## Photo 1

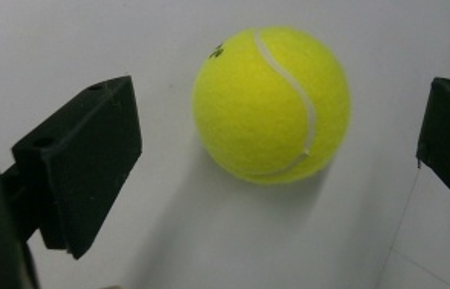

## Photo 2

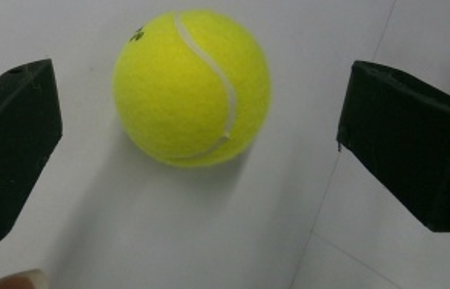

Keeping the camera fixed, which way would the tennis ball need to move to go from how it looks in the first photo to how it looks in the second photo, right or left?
Left.
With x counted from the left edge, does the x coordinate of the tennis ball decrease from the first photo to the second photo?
Yes.
